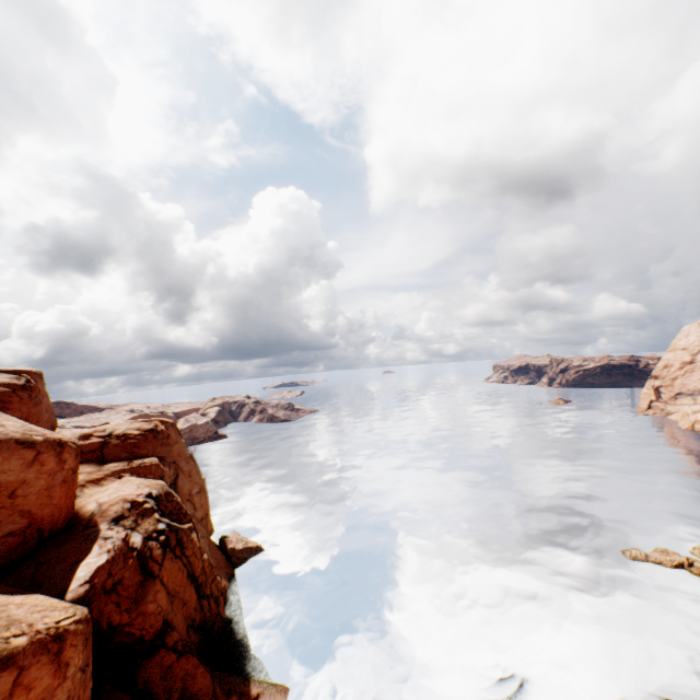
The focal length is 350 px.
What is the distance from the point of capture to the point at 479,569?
137ft

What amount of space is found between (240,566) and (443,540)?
2774 centimetres

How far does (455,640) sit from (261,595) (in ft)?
70.9

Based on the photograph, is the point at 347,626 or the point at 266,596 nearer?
the point at 347,626

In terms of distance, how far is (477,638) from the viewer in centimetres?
3209

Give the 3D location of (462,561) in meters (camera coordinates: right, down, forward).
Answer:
(13.95, 26.34, 43.56)

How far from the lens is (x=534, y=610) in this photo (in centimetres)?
3475

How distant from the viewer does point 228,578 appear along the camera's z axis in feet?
144

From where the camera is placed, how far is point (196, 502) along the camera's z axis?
52.5m

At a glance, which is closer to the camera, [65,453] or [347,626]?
[65,453]

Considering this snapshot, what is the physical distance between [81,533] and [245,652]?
60.6 feet

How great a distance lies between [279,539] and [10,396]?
37755mm

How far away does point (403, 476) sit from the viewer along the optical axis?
243 ft

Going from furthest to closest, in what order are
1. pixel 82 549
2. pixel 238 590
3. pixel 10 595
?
pixel 238 590 > pixel 82 549 > pixel 10 595

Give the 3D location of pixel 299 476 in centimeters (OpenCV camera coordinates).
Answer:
(-1157, 2874, 7962)

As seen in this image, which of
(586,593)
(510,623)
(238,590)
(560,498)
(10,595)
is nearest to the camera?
(10,595)

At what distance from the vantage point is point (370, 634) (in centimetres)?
3350

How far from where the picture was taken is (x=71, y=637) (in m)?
19.2

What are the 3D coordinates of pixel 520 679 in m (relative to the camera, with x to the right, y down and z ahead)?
(13.56, 26.29, 27.91)

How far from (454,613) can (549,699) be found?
10.2 m

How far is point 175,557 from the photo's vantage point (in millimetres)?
30484

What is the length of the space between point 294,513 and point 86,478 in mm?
32317

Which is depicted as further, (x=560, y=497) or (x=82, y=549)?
(x=560, y=497)
